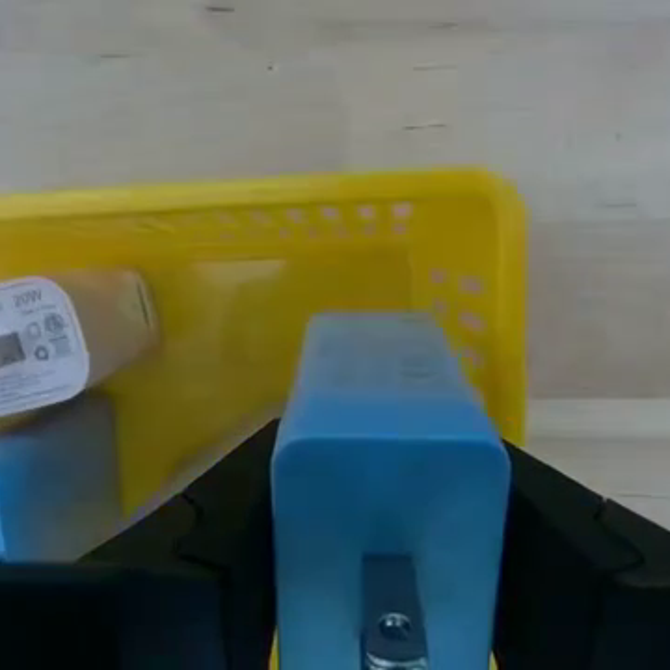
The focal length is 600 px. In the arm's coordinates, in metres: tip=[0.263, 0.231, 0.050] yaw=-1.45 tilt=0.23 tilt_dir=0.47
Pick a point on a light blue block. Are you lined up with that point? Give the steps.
Light blue block: at (389, 458)
Going straight down, the gripper lands at: (370, 446)
Gap right in the image ≈ 0.001 m
Gap up in the image ≈ 0.011 m
Image right, in the arm's axes = (cos(yaw), sin(yaw)) = (cos(-1.45), sin(-1.45)) = (0.121, -0.993)
Image up, in the arm's axes = (-sin(yaw), cos(yaw)) = (0.993, 0.121)
Move = gap right × image right + gap up × image up = 0.001 × (0.121, -0.993) + 0.011 × (0.993, 0.121) = (0.011, 0.000) m
Target = tip + move = (0.263, 0.231) + (0.011, 0.000) = (0.274, 0.231) m
Length of the move = √(0.011² + 0.000²) = 0.011 m
Lined up (within 0.02 m)? 0.011 < 0.02, so yes
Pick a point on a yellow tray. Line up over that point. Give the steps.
Yellow tray: at (261, 252)
Going straight down, the gripper lands at: (370, 446)
Gap right in the image ≈ -0.029 m
Gap up in the image ≈ 0.036 m
Image right, in the arm's axes = (cos(yaw), sin(yaw)) = (cos(-1.45), sin(-1.45)) = (0.121, -0.993)
Image up, in the arm's axes = (-sin(yaw), cos(yaw)) = (0.993, 0.121)
Move = gap right × image right + gap up × image up = -0.029 × (0.121, -0.993) + 0.036 × (0.993, 0.121) = (0.032, 0.033) m
Target = tip + move = (0.263, 0.231) + (0.032, 0.033) = (0.295, 0.264) m
Length of the move = √(0.032² + 0.033²) = 0.046 m
Lined up before moving (within 0.02 m)? 0.046 ≥ 0.02, so no
